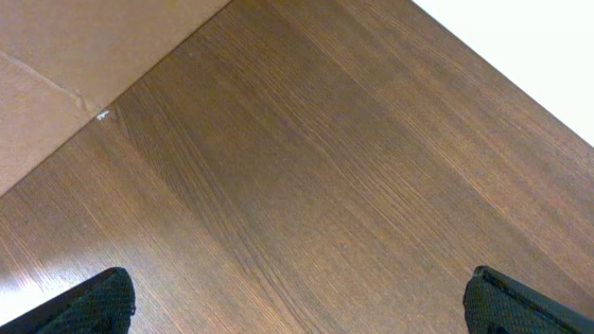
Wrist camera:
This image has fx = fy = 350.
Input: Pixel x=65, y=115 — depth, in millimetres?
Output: Roughly 463 mm.
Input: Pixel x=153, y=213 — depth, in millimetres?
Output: Roughly 448 mm.
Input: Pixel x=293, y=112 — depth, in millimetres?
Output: Roughly 463 mm.
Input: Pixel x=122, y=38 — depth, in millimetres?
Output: Roughly 459 mm.
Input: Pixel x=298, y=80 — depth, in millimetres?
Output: Roughly 472 mm.
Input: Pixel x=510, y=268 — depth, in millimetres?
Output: Roughly 402 mm.
